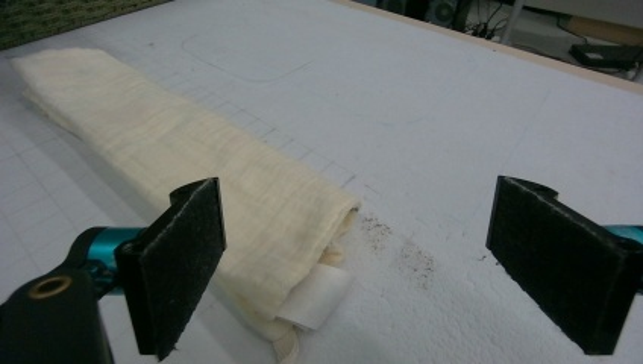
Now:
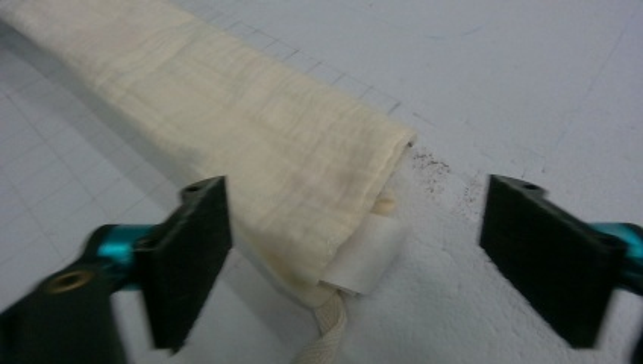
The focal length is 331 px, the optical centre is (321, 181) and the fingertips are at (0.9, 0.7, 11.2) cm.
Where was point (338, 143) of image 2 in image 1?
[298, 207]
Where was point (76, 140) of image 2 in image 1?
[77, 195]
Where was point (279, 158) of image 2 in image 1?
[251, 218]
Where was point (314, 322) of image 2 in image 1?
[272, 352]
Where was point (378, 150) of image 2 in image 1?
[326, 214]
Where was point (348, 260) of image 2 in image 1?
[300, 300]
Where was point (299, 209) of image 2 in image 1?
[263, 259]
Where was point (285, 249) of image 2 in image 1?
[250, 290]
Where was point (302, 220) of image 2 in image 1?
[264, 268]
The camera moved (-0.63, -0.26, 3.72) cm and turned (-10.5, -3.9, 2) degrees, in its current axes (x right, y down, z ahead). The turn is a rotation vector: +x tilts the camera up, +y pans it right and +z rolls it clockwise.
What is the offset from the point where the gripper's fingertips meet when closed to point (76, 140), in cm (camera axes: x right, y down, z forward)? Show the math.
Match in image 1: (77, 195)
Lens distortion: small
With the camera's turn undone = (77, 195) rotated by (10.5, 3.9, -2) degrees = (108, 143)
Disparity in x = 108 - 76 = 32 px
Pixels from centre = 108 - 321 = -213 px
Depth = (focal length * move right - pixels from centre * move ahead) / disparity = (331 * (-0.63) - (-213) * 3.72) / 32 = (-208.53 - (-792.36)) / 32 = 583.83 / 32 = 18.2 cm
Right of the camera = (x - centre x) * depth / focal length = (76 - 321) * 18.2 / 331 = -13.5 cm
Down from the camera = (y - centre y) * depth / focal length = (140 - 181) * 18.2 / 331 = -2.3 cm
Offset = (right, down, depth) - fingertips = (-13.5, -2.3, 18.2) - (0.9, 0.7, 11.2) = (-14.4, -3.0, 7.0) cm
Between the fingers? no
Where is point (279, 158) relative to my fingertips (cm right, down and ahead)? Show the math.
Match in image 1: (251, 218)
Lens distortion: small
With the camera's turn undone = (251, 218) rotated by (10.5, 3.9, -2) degrees = (275, 159)
Disparity in x = 275 - 279 = -4 px, too small to triangulate
Depth by eye: about 13.8 cm
Right of the camera = (x - centre x) * depth / focal length = (279 - 321) * 13.8 / 331 = -1.8 cm
Down from the camera = (y - centre y) * depth / focal length = (158 - 181) * 13.8 / 331 = -1.0 cm
Offset = (right, down, depth) - fingertips = (-1.8, -1.0, 13.8) - (0.9, 0.7, 11.2) = (-2.7, -1.7, 2.6) cm
Between the fingers? no
